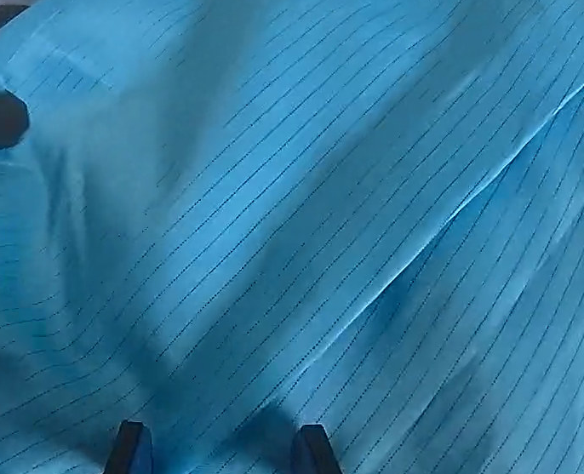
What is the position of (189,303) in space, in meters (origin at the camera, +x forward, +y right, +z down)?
(0.126, -0.025, 0.016)

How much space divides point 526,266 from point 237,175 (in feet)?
0.264

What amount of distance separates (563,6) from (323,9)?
0.292 feet

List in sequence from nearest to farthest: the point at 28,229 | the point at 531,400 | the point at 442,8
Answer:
the point at 531,400, the point at 28,229, the point at 442,8

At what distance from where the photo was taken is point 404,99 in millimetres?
148

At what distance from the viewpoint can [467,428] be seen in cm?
11.7

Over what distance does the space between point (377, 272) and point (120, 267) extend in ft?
0.215

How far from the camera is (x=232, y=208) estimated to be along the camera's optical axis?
0.135m

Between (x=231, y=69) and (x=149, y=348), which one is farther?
(x=231, y=69)

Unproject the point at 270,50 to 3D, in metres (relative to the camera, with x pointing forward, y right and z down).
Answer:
(0.153, -0.005, -0.057)

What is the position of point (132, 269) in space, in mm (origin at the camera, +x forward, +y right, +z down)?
(131, -41, 8)

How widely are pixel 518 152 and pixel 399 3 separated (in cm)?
6.7

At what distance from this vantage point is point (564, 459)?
0.110 metres

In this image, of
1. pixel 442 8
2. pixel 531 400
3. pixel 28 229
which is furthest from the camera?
pixel 442 8

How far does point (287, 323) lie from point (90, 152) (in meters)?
0.080

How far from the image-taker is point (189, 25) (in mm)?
171

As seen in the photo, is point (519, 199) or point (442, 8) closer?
point (519, 199)

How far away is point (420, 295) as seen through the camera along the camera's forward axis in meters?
0.130

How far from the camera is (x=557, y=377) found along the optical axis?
11.8cm

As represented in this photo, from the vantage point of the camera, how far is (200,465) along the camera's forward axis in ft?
0.377

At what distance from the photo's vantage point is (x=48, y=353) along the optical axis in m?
0.123

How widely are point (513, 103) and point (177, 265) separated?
0.349 ft

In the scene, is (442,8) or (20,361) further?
(442,8)
